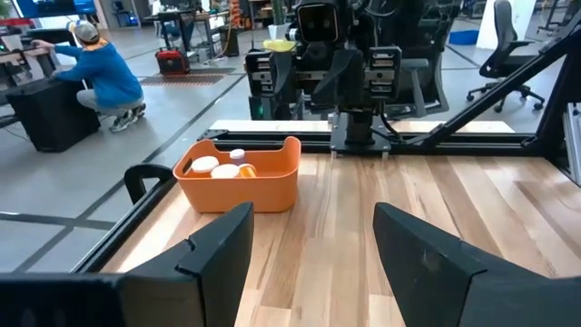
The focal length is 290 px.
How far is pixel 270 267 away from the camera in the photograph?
0.388 m

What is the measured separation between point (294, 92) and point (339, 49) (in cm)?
7.0

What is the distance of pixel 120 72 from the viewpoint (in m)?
2.740

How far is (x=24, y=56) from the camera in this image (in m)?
2.754

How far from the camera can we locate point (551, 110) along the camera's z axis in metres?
0.531

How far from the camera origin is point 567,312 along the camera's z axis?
0.040 m

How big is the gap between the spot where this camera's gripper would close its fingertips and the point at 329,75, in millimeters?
228

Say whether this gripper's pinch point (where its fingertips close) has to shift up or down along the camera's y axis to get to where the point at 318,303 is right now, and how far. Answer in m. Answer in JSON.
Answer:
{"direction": "down", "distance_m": 0.140}

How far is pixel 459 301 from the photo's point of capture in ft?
0.200

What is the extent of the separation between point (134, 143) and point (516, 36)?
3.611 m

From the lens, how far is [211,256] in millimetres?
66

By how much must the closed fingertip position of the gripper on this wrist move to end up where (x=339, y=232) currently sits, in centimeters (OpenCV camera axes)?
(5.9, 8.0, 32.4)

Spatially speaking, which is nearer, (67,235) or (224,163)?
(224,163)

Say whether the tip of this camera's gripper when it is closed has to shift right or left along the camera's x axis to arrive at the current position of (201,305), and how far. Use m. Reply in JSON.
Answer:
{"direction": "left", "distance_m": 0.029}

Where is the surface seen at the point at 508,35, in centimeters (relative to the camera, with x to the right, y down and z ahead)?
(191.4, -115.1, 257.2)

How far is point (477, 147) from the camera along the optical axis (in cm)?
58.5

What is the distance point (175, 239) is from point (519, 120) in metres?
3.040

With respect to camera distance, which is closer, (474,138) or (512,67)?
(474,138)

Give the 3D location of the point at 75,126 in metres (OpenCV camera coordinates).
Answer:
(-2.073, -0.377, 2.786)

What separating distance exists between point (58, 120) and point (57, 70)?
97.8cm

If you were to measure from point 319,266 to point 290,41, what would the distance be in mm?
285

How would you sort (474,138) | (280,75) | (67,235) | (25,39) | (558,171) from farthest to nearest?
(25,39) → (67,235) → (474,138) → (558,171) → (280,75)

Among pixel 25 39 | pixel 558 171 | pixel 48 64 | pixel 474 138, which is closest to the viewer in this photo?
pixel 558 171

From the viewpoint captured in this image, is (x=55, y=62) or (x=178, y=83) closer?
(x=55, y=62)

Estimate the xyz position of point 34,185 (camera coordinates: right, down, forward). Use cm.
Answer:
(-196.7, 15.0, 222.2)

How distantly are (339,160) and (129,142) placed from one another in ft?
8.932

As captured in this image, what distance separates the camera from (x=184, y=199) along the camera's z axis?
0.532 meters
